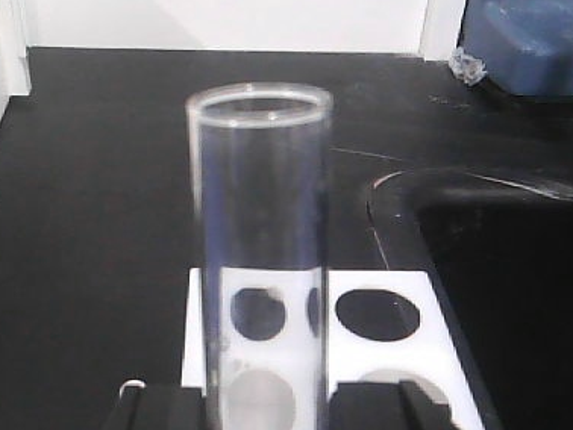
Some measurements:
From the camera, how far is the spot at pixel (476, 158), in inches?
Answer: Roughly 18.4 inches.
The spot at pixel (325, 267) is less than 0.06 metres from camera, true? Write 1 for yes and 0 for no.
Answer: 0
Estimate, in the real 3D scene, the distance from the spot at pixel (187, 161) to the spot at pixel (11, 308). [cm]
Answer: Roughly 15.0 centimetres.
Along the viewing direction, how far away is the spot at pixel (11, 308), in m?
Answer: Roughly 0.331 metres.
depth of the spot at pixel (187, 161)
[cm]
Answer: Roughly 44.6 centimetres.
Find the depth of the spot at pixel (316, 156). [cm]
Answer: Roughly 9.8 centimetres.
